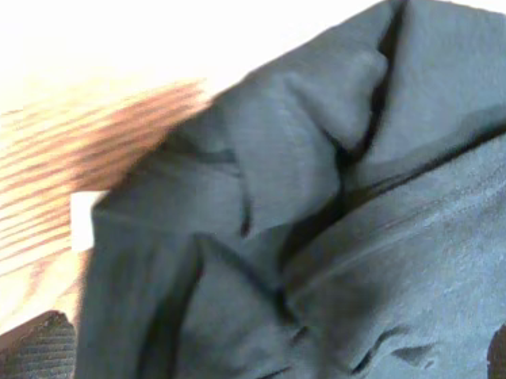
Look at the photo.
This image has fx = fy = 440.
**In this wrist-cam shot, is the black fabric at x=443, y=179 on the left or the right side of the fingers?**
Right.

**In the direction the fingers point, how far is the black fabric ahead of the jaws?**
Roughly 95 millimetres ahead of the tips.

